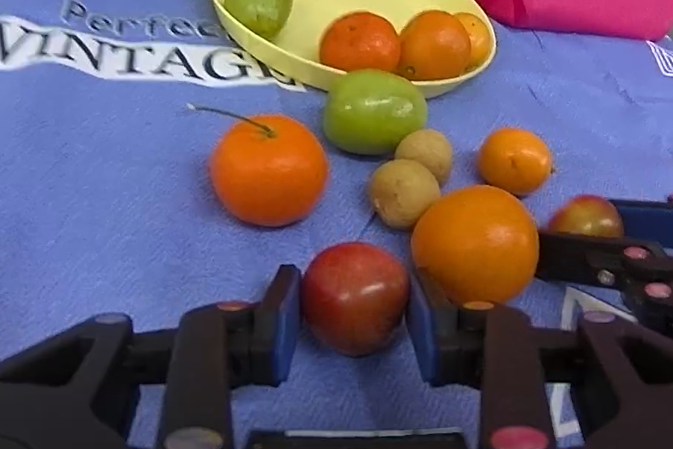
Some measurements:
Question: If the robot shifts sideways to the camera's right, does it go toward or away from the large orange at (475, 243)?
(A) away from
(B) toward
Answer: (B) toward

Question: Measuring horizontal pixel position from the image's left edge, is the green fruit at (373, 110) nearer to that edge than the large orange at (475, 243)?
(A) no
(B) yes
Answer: (B) yes

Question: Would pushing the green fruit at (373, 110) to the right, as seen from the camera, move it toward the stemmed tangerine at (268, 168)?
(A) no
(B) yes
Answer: (A) no

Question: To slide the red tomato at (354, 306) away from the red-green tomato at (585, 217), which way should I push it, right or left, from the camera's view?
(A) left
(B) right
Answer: (A) left

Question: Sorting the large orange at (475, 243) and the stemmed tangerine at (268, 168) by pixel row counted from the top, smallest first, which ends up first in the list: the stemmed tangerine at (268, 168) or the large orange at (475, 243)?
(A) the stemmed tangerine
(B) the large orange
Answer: (A) the stemmed tangerine

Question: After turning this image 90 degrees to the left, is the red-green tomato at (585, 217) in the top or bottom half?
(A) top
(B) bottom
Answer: (A) top

